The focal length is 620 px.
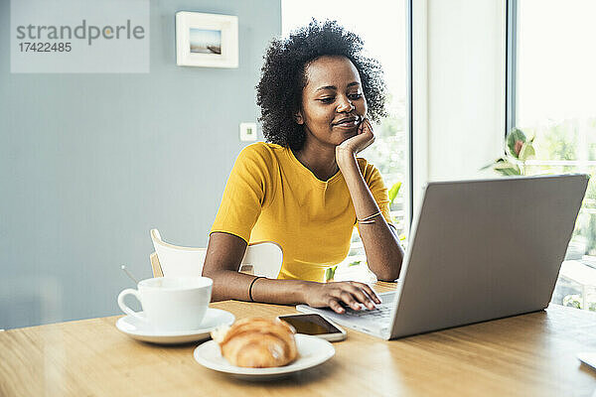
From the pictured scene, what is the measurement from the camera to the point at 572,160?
2.96 m

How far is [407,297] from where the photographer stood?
33.7 inches

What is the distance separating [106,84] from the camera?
273 cm

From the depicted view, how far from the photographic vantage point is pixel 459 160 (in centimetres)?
343

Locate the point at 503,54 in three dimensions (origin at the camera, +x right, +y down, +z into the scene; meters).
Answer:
(1.10, -0.78, 3.35)

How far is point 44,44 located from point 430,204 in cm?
229

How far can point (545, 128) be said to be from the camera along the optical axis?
3102 mm

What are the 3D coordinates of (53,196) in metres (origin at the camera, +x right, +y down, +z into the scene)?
(-1.04, -0.01, 2.65)

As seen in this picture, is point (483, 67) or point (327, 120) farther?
point (483, 67)

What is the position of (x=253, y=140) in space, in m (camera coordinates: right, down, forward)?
(-0.22, -0.29, 3.06)

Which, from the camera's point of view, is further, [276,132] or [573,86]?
[573,86]

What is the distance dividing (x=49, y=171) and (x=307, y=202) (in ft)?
4.71

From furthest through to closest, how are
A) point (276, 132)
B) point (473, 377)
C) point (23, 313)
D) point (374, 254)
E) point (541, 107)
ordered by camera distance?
point (541, 107)
point (23, 313)
point (276, 132)
point (374, 254)
point (473, 377)

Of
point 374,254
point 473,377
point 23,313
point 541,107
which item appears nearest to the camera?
point 473,377

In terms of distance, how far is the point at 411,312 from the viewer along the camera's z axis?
2.88ft

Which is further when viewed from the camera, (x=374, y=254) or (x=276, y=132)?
(x=276, y=132)

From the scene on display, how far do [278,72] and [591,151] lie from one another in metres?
1.76

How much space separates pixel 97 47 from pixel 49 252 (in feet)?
2.97

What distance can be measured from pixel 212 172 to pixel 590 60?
1834mm

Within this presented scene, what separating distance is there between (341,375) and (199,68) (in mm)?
2392

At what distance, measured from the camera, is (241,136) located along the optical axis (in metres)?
3.04

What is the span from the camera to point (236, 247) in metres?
1.43

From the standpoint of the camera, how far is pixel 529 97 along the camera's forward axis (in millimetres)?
3232
